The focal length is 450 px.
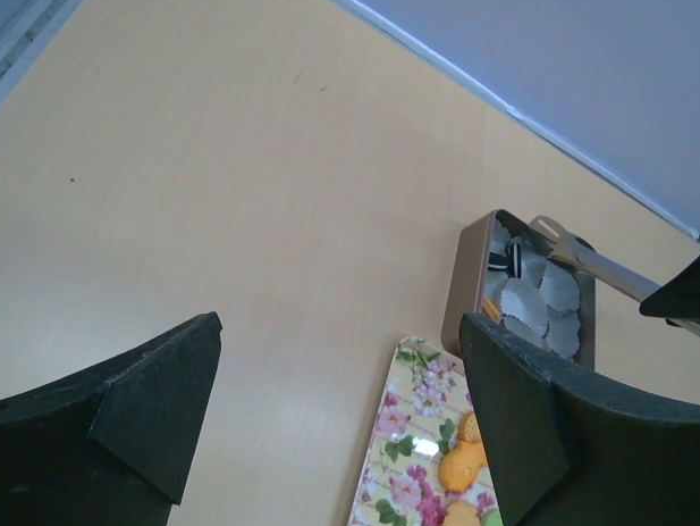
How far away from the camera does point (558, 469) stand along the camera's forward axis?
0.08 metres

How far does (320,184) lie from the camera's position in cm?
48.9

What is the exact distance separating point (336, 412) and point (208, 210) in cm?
22.2

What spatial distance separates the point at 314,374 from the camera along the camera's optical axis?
1.339ft

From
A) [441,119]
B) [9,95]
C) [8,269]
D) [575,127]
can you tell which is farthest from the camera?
[575,127]

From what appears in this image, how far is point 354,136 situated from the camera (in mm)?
539

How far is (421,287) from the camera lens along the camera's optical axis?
1.648ft

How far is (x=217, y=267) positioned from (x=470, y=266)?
28.3 cm

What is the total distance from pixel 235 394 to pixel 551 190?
1.879 ft

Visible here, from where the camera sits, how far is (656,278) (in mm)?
746

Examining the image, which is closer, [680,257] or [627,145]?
[627,145]

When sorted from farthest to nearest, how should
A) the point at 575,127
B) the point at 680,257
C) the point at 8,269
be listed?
the point at 680,257
the point at 575,127
the point at 8,269

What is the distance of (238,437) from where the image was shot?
35.9cm

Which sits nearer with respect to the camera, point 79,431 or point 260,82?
point 79,431

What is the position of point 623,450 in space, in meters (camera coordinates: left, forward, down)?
(-0.038, 0.060, 0.026)

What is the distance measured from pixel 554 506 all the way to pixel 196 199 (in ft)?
1.30

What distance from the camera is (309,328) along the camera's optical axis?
42.2 cm

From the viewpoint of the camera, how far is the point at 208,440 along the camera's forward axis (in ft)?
1.14

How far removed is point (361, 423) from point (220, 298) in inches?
6.82

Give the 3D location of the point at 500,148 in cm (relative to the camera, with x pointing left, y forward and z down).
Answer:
(-22.9, 67.2, -17.4)

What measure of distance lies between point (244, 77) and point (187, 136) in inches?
4.27

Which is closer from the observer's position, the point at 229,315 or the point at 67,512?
the point at 67,512

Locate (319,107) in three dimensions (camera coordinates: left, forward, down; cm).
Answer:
(3.6, 53.0, -18.4)
